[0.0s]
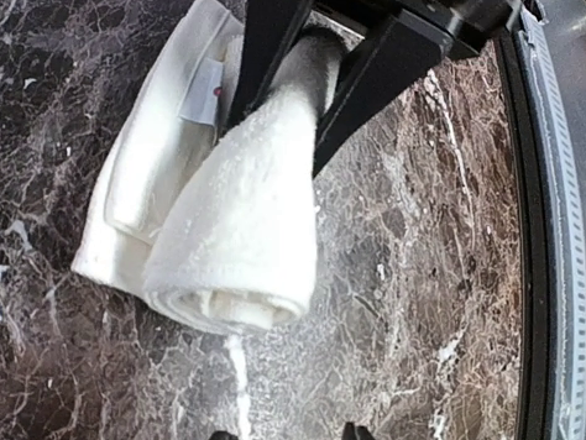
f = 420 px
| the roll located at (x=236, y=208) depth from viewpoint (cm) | 11.8 |
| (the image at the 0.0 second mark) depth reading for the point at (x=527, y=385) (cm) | 25.4 |
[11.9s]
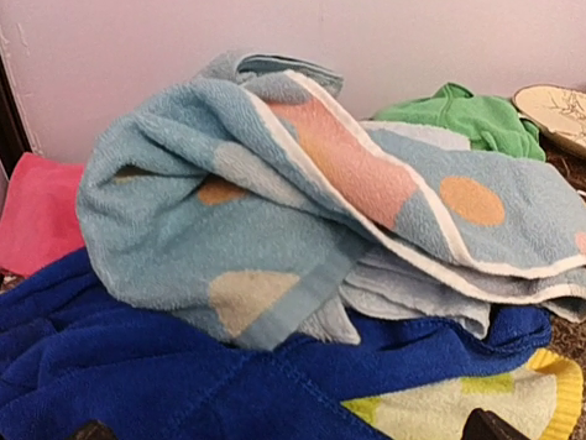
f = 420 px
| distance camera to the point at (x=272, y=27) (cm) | 41.2 |
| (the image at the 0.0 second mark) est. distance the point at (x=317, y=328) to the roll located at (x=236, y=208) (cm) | 8.6 |
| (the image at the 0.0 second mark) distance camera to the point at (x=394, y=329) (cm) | 20.3 |
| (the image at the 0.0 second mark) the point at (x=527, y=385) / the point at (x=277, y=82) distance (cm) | 26.3 |
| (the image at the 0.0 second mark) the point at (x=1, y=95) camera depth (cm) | 13.5 |
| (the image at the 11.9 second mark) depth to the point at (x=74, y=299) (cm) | 20.5 |
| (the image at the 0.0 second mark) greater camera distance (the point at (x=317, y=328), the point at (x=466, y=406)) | point at (x=466, y=406) |
